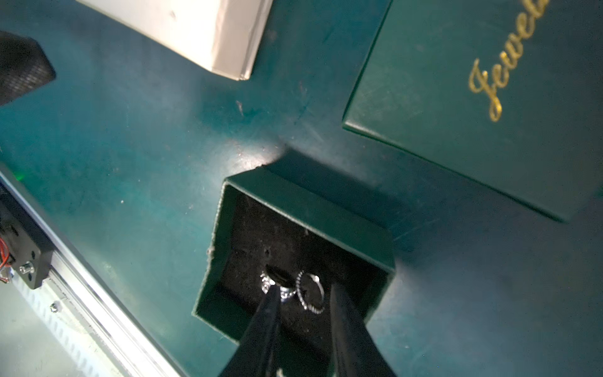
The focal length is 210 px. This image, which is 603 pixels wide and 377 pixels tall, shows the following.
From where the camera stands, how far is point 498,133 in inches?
2.83

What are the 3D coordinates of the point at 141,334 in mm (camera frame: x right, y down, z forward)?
(-149, 133, 197)

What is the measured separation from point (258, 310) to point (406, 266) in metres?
0.077

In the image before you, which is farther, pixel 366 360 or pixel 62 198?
pixel 62 198

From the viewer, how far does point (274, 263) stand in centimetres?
11.3

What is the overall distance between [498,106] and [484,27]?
0.079ft

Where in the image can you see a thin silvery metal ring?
(310, 292)

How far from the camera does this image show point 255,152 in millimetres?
128

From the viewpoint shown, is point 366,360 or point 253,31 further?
point 253,31

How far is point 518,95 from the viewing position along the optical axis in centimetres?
6.9

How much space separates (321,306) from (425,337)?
61 mm

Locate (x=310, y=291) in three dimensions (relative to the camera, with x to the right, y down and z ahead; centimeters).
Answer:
(0.5, 5.2, 10.7)

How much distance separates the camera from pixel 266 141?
0.124m

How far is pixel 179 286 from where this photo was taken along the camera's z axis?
6.75 inches

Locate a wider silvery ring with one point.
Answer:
[264,281]

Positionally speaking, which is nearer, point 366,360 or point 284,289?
point 366,360

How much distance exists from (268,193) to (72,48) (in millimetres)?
203

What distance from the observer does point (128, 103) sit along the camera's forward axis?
0.508 feet

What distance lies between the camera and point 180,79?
136 millimetres
